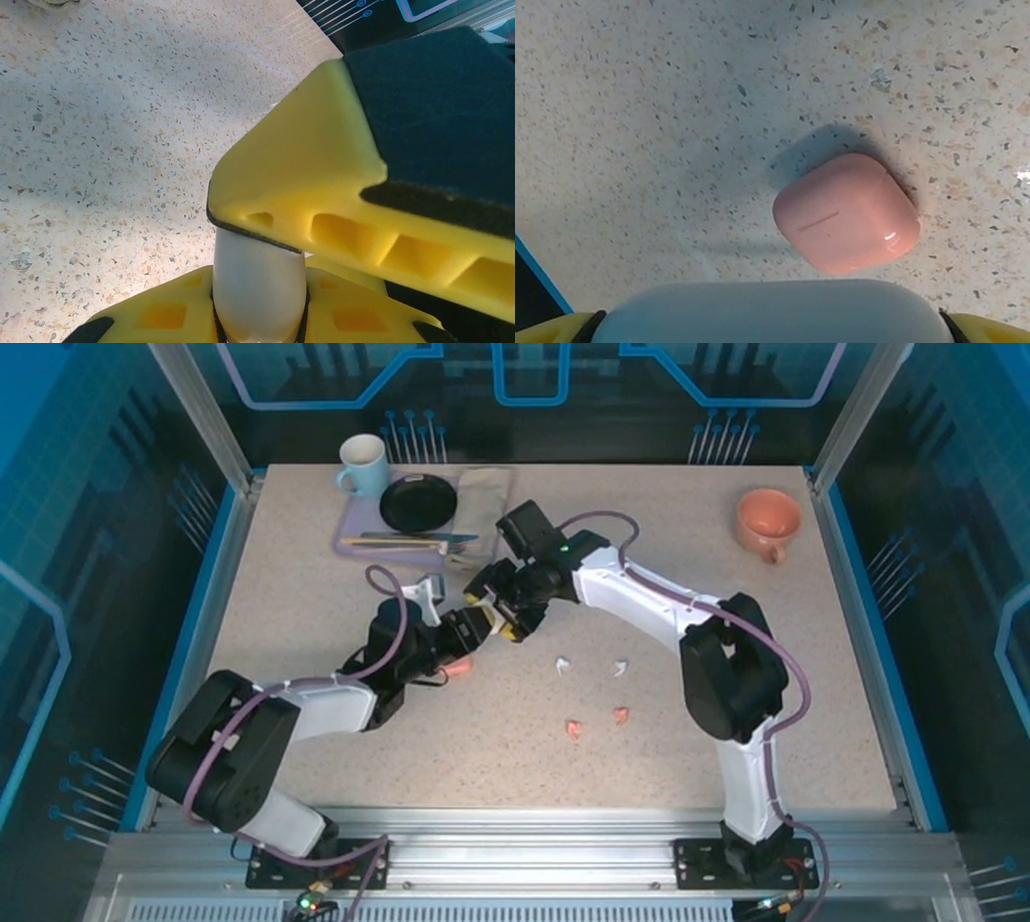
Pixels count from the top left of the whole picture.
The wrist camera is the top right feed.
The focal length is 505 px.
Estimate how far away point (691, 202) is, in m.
0.28
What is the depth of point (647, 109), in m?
0.26
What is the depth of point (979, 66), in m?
0.15
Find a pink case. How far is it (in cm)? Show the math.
Location: (846, 213)
Edge pixels: (814, 168), (878, 264)
Size in pixels = √((878 - 814)² + (264 - 168)²) = 115 px
Actual size ≈ 4.4 cm
Depth = focal length × actual size / size in pixels = 505 × 4.4 / 115 = 19.3 cm
